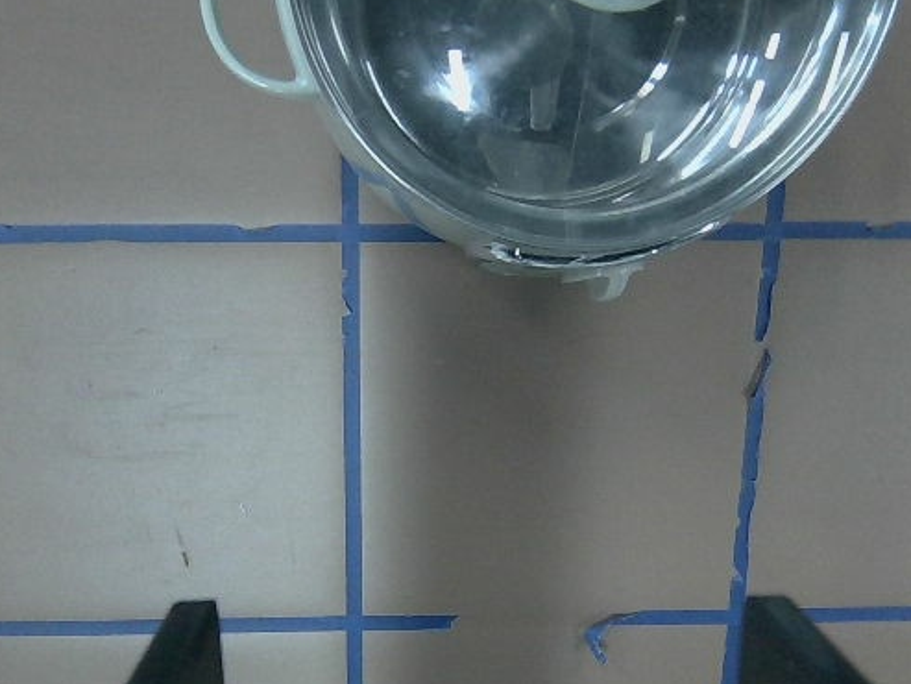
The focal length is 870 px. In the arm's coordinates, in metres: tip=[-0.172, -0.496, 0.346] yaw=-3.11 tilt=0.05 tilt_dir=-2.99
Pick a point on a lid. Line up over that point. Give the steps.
Lid: at (568, 126)
Going straight down, the gripper lands at: (417, 358)
Gap right in the picture ≈ 0.076 m
Gap up in the picture ≈ 0.122 m
Picture right, in the arm's axes = (cos(yaw), sin(yaw)) = (cos(-3.11), sin(-3.11)) = (-1.000, -0.032)
Picture up, in the arm's axes = (-sin(yaw), cos(yaw)) = (0.032, -1.000)
Move = gap right * picture right + gap up * picture up = 0.076 * (-1.000, -0.032) + 0.122 * (0.032, -1.000) = (-0.072, -0.124) m
Target = tip + move = (-0.172, -0.496) + (-0.072, -0.124) = (-0.244, -0.620) m
Distance to move = sqrt((-0.072)^2 + (-0.124)^2) = 0.143 m
Already lined up (within 0.02 m)? 0.143 >= 0.02, so no
